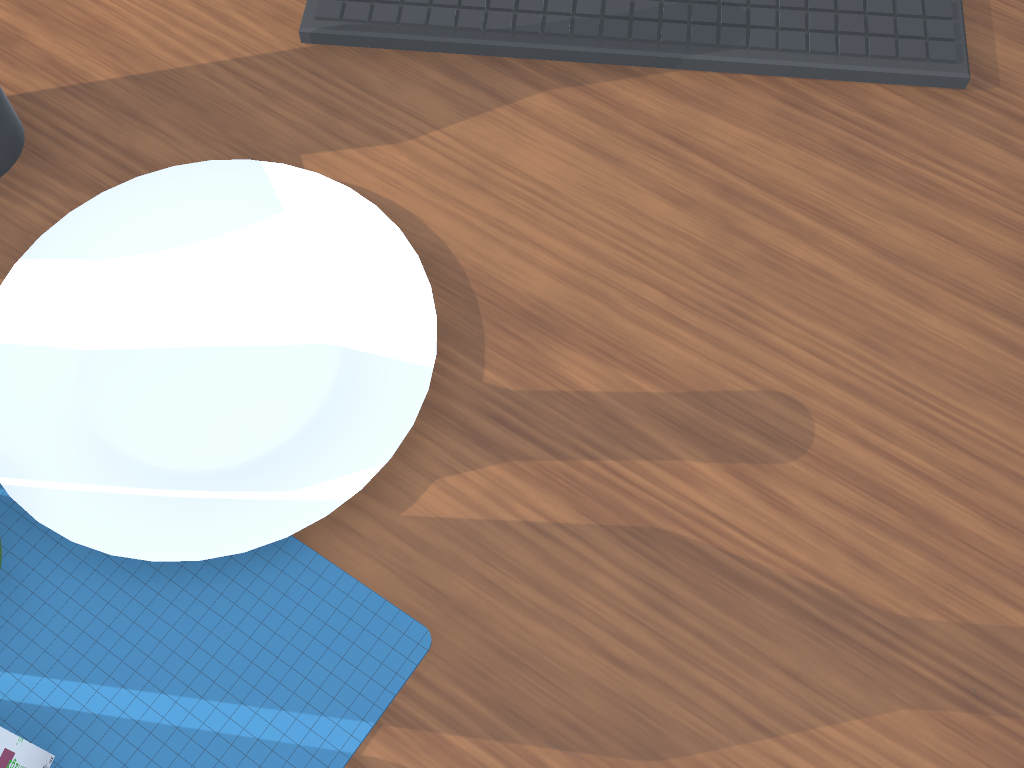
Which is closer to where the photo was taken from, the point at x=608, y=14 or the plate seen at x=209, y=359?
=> That's the plate seen at x=209, y=359.
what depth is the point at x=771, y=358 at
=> 647 mm.
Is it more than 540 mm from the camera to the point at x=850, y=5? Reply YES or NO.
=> YES
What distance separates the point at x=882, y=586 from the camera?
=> About 582 mm from the camera.
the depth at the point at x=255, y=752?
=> 546 mm from the camera.
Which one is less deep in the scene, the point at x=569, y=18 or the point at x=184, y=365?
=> Going with the point at x=184, y=365.
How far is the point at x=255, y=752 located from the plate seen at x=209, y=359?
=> roughly 219 mm
